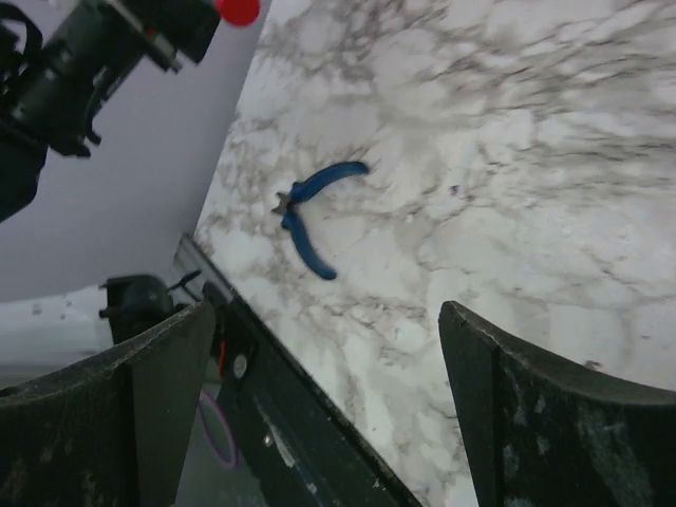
- For this image, determine the depth of point (189, 471). Roughly is fine. Spell it out.
- Fifty-six centimetres
- How far apart, point to point, are point (189, 471) and point (236, 78)? Roughly is fine. Spell it out.
- Sixty-three centimetres
- Is it more than 30 centimetres from the camera to point (265, 63)? (Y/N)
- Y
- Give the depth of point (436, 402) relative to the camera. Roughly is fine. Spell it out.
- Twenty-nine centimetres
- Find the distance between point (236, 78) and the camera. Roughly is fine. Spell it out.
- Seventy-three centimetres
- How far from the camera would you say point (24, 318) is? Roughly is fine. Spell it out.
- Forty-two centimetres
- Judging from the image, how far is point (268, 470) from point (24, 318)? Roughly is fine. Spell it out.
- Thirty centimetres
- Checking: how far is point (268, 470) from my camera right now? Roughly is fine. Spell it out.
- Forty-two centimetres
